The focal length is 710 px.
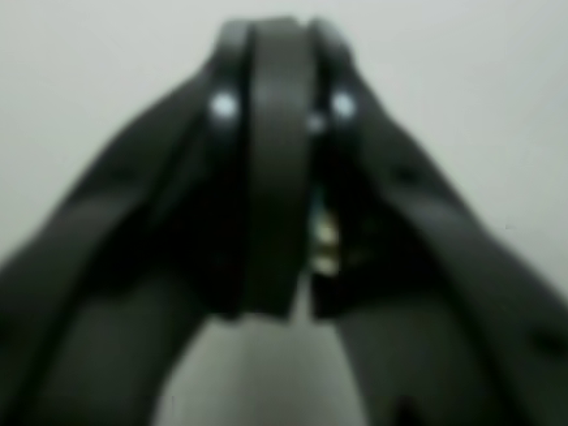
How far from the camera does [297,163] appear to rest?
0.311 feet

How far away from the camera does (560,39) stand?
0.17 m

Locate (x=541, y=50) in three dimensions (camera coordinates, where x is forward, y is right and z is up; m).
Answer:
(0.175, 0.064, 0.041)

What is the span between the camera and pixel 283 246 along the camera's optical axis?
0.10 meters

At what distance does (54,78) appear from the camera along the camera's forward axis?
0.19m

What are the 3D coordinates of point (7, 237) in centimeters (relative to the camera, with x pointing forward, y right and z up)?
(20.1, -7.9, -0.7)

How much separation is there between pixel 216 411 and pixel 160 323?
0.12m

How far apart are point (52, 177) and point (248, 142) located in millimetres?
115

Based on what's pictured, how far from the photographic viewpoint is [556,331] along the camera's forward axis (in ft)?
0.22

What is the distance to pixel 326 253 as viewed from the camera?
0.340 ft

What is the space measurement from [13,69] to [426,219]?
15.0cm

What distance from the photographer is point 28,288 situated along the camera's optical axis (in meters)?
0.07

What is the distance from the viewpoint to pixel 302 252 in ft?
0.33

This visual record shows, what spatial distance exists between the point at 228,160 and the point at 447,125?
9.9 centimetres

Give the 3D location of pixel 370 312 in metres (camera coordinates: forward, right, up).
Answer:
(0.092, 0.011, -0.012)

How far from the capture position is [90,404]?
0.234 ft
